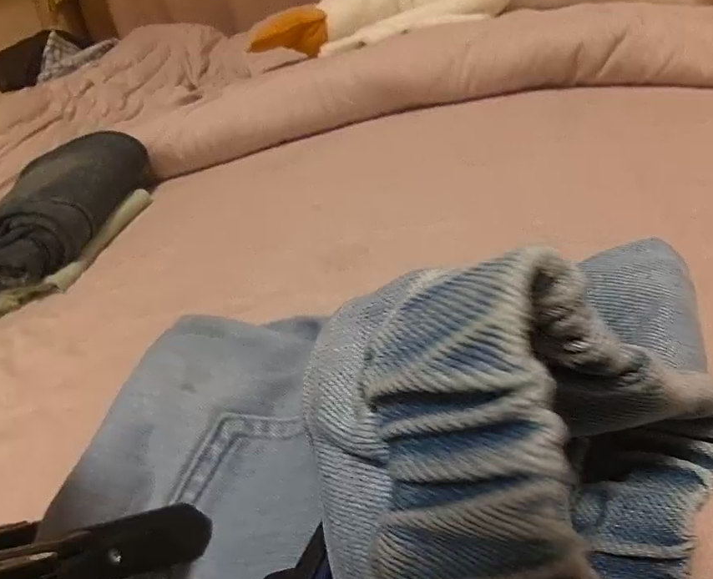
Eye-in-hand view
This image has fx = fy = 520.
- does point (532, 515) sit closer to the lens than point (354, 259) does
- Yep.
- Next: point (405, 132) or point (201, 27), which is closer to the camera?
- point (405, 132)
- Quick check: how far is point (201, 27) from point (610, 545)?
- Roughly 141.7cm.
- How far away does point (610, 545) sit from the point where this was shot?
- Somewhere near 7.2cm.
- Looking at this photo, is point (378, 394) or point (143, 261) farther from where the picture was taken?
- That would be point (143, 261).
